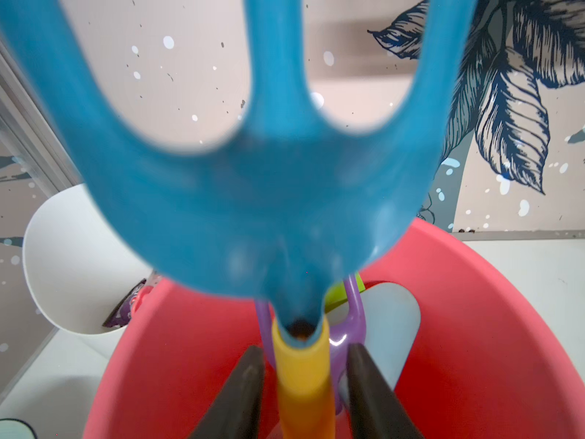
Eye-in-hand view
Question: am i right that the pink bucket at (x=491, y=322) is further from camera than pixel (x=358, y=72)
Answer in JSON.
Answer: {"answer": false}

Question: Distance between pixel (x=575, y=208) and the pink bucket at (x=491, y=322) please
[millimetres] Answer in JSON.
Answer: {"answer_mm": 468}

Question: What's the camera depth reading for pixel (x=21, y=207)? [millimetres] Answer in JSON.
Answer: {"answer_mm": 369}

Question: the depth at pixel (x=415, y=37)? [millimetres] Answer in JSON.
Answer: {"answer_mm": 289}

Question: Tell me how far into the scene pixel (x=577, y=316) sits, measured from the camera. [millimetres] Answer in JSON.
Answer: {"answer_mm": 280}

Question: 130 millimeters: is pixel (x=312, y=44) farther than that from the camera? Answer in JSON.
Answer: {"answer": true}

